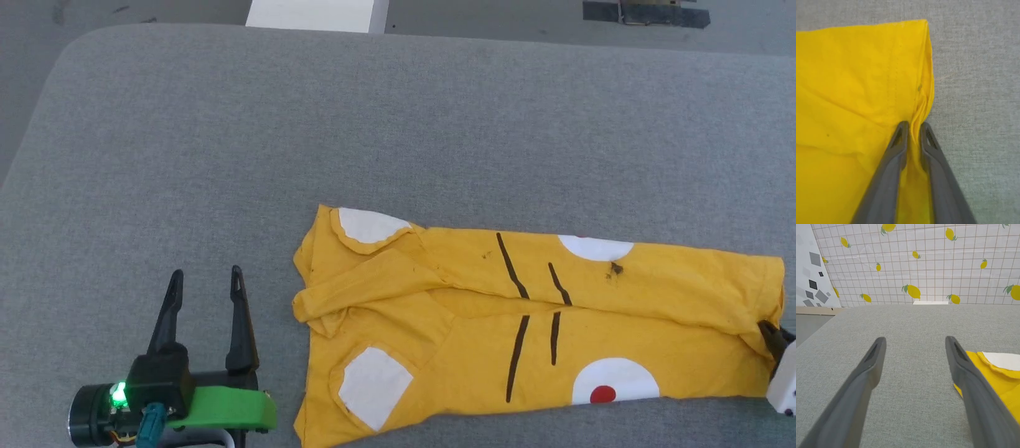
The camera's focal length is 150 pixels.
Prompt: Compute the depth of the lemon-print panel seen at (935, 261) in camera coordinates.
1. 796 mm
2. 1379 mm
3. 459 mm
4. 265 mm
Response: 1. 796 mm

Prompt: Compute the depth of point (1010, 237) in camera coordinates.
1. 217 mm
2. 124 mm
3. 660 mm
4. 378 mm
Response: 3. 660 mm

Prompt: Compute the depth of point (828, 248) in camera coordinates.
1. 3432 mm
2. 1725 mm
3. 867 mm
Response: 3. 867 mm

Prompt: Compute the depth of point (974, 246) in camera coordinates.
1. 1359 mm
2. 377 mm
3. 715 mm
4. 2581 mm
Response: 3. 715 mm

